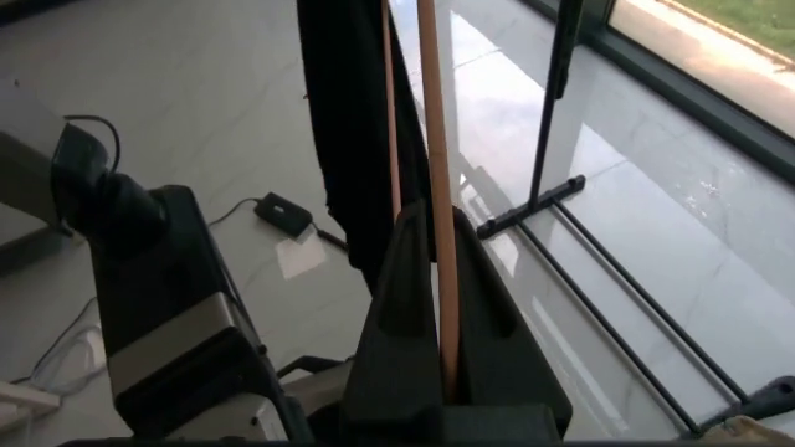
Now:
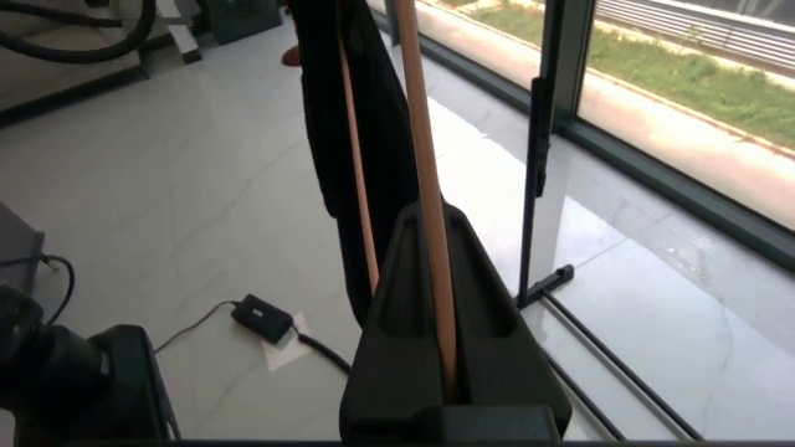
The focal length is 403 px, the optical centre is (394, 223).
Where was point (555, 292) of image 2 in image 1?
[565, 201]
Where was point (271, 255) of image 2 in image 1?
[291, 157]
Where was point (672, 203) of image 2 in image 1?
[694, 119]
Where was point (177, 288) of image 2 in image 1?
[201, 185]
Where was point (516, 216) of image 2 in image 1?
[534, 127]
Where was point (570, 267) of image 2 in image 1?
[582, 178]
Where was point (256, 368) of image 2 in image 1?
[278, 258]
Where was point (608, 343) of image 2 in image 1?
[610, 249]
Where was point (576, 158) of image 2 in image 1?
[602, 70]
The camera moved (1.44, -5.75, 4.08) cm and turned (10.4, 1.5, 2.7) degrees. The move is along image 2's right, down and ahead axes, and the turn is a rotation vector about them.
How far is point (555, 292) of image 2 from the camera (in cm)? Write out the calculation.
In image 1: (565, 201)
Lens distortion: small
With the camera's turn undone = (565, 201) rotated by (-10.4, -1.5, -2.7) degrees = (554, 266)
Shift in y = 266 − 292 = -26 px
Pixels from centre = 266 − 223 = 43 px
Depth = (focal length × move down − pixels from centre × move ahead) ÷ shift = (403 × (-5.75) − 43 × 4.08) ÷ (-26) = (-2317.25 − 175.44) ÷ (-26) = -2492.69 ÷ (-26) = 95.9 cm
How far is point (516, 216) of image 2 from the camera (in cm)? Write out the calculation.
In image 1: (534, 127)
Lens distortion: small
With the camera's turn undone = (534, 127) rotated by (-10.4, -1.5, -2.7) degrees = (516, 196)
Shift in y = 196 − 216 = -20 px
Pixels from centre = 196 − 223 = -27 px
Depth = (focal length × move down − pixels from centre × move ahead) ÷ shift = (403 × (-5.75) − (-27) × 4.08) ÷ (-20) = (-2317.25 − (-110.16)) ÷ (-20) = -2207.09 ÷ (-20) = 110.4 cm
